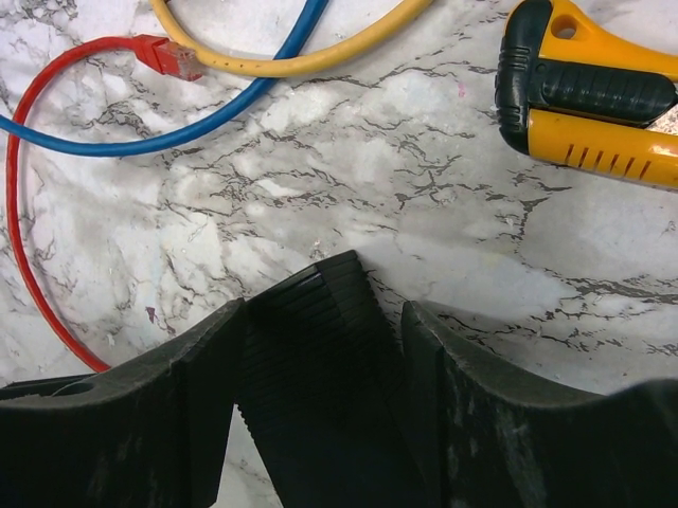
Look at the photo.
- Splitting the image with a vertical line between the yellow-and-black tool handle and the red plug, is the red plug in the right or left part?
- left
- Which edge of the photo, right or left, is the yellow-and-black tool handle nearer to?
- right
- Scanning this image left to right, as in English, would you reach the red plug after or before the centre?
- before
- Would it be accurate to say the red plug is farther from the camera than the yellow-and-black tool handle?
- yes
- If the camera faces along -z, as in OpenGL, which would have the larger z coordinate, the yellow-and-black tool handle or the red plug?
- the yellow-and-black tool handle
